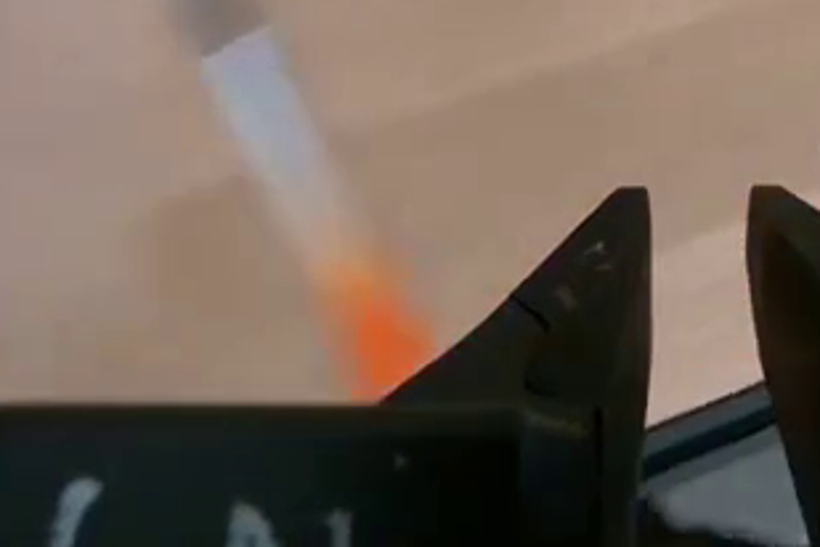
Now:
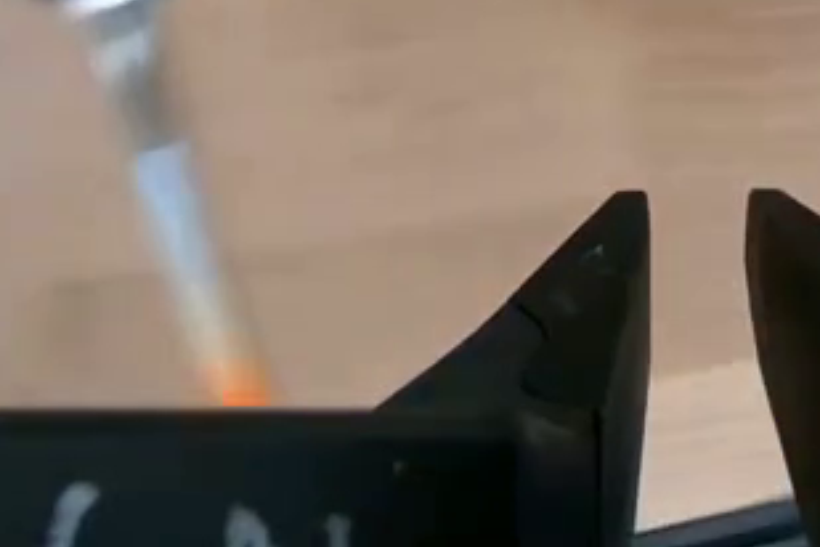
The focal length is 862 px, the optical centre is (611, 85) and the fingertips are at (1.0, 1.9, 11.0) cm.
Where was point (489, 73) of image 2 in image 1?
out of view
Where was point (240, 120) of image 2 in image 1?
out of view
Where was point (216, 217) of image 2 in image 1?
[309, 97]
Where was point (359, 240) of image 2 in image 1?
[452, 107]
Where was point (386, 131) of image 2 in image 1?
out of view
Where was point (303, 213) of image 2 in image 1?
[391, 86]
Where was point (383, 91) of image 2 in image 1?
out of view
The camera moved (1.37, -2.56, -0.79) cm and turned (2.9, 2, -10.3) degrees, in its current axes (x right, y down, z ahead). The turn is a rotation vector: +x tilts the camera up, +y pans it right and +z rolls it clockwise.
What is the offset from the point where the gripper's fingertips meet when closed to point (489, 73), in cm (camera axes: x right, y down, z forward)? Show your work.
In image 1: out of view, so can't triangulate
Depth by eye: about 17.3 cm
Right of the camera = (x - centre x) * depth / focal length = (489 - 611) * 17.3 / 862 = -2.4 cm
Down from the camera = (y - centre y) * depth / focal length = (73 - 85) * 17.3 / 862 = -0.2 cm
Offset = (right, down, depth) - fingertips = (-2.4, -0.2, 17.3) - (1.0, 1.9, 11.0) = (-3.4, -2.1, 6.3) cm
Is that point where the fingertips would close? no
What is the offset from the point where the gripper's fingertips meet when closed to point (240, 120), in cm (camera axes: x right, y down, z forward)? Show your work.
In image 1: out of view, so can't triangulate
Depth by eye: about 16.3 cm
Right of the camera = (x - centre x) * depth / focal length = (240 - 611) * 16.3 / 862 = -7.0 cm
Down from the camera = (y - centre y) * depth / focal length = (120 - 85) * 16.3 / 862 = 0.7 cm
Offset = (right, down, depth) - fingertips = (-7.0, 0.7, 16.3) - (1.0, 1.9, 11.0) = (-8.0, -1.2, 5.3) cm
Is that point where the fingertips would close? no
